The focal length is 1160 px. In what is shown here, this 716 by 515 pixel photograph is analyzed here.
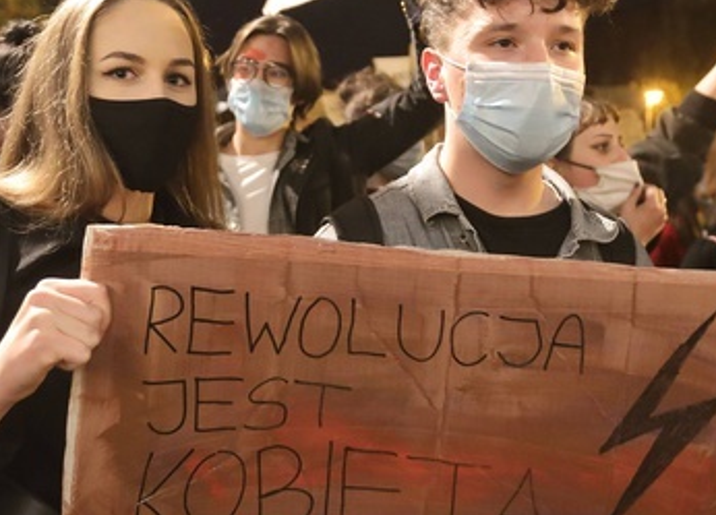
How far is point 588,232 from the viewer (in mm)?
2181

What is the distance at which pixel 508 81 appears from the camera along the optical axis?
2148 millimetres

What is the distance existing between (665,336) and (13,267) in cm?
109

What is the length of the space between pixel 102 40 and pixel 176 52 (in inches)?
5.6

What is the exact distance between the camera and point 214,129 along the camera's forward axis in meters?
2.31

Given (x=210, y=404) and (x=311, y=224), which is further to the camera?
(x=311, y=224)

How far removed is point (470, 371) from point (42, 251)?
751mm

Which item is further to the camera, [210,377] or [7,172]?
[7,172]

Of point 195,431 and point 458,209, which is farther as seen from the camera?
point 458,209

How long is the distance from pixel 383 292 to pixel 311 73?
2.74m

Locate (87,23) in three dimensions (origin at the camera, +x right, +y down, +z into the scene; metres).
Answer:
(-0.50, -0.43, 2.09)

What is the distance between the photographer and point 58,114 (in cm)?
211

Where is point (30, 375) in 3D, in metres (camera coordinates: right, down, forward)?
(-0.48, 0.17, 1.68)

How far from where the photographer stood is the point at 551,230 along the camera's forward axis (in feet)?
7.30

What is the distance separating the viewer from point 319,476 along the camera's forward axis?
72.3 inches

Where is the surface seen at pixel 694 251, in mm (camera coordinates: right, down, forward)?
(1097, -22, 3912)

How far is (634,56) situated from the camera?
43.1 m

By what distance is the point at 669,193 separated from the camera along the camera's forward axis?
4279 mm

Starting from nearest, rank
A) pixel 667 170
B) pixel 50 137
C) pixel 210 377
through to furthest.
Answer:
pixel 210 377 < pixel 50 137 < pixel 667 170

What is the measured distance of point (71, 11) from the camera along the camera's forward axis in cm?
213

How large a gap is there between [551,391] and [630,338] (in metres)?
0.15

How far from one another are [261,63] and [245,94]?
14cm

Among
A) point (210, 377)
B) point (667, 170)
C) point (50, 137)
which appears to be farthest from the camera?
point (667, 170)
